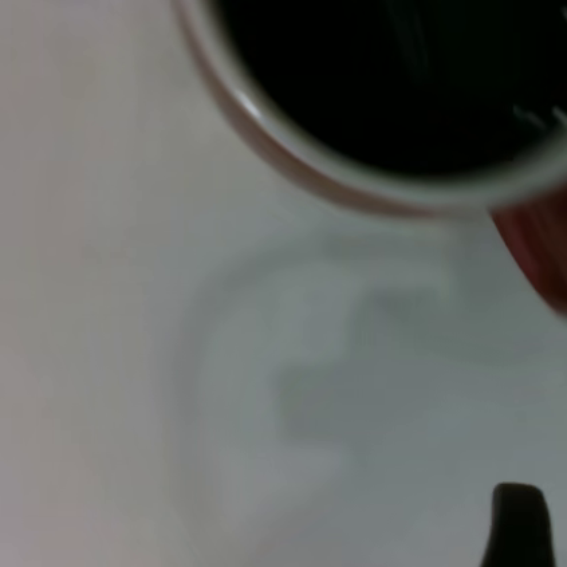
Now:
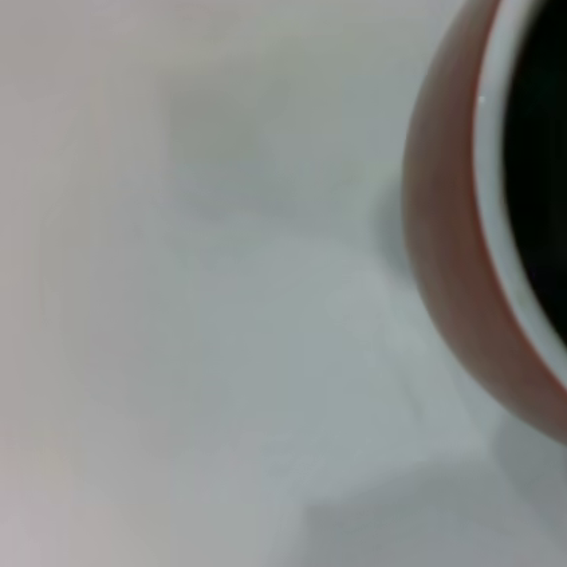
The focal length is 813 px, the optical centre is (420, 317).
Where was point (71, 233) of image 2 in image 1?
out of view
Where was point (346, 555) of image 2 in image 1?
out of view
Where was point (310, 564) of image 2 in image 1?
out of view
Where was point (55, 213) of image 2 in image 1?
out of view
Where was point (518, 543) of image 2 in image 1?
out of view
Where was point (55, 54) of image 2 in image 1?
out of view
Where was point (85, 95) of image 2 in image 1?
out of view
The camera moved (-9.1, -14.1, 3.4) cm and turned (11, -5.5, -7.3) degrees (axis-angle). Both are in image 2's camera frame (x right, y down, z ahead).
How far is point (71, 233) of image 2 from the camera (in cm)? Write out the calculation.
In image 1: out of view, so can't triangulate
Depth by eye: about 19.5 cm
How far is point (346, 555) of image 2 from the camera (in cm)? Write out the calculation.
In image 1: out of view, so can't triangulate
Depth by eye: about 19.9 cm
